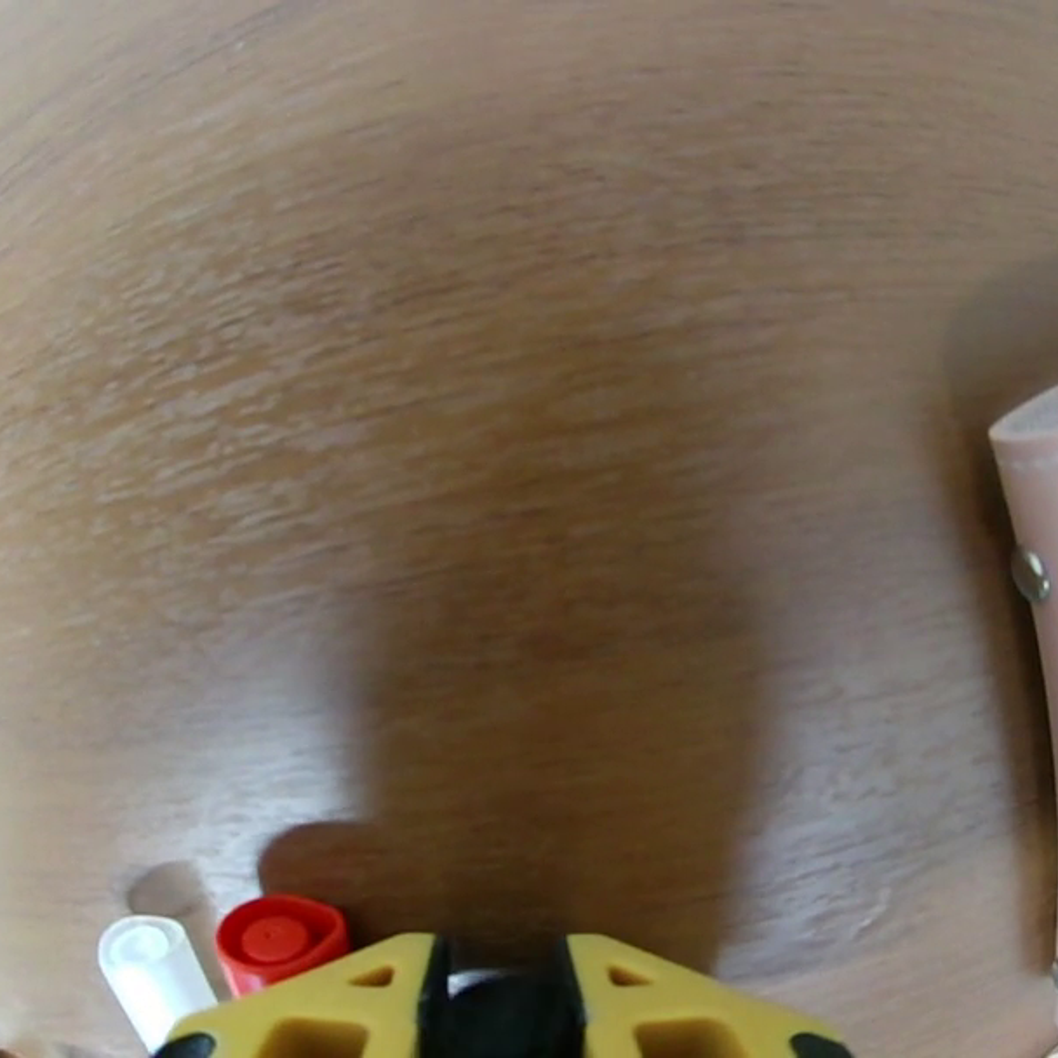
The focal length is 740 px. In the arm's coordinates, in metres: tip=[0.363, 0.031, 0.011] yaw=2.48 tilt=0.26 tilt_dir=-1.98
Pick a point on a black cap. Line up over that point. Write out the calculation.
Black cap: at (505, 1025)
Going straight down, the gripper lands at: (536, 949)
Error right in the picture ~ -0.003 m
Error up in the picture ~ -0.002 m
Picture right, in the arm's axes = (cos(yaw), sin(yaw)) = (cos(2.48), sin(2.48)) = (-0.789, 0.614)
Picture up, in the arm's axes = (-sin(yaw), cos(yaw)) = (-0.614, -0.789)
Move = error right * picture right + error up * picture up = -0.003 * (-0.789, 0.614) + (-0.002) * (-0.614, -0.789) = (0.004, 0.000) m
Target = tip + move = (0.363, 0.031) + (0.004, 0.000) = (0.367, 0.031) m
Length of the move = sqrt(0.004**2 + 0.000**2) = 0.004 m
Lined up before the move (within 0.02 m)? 0.004 < 0.02, so yes
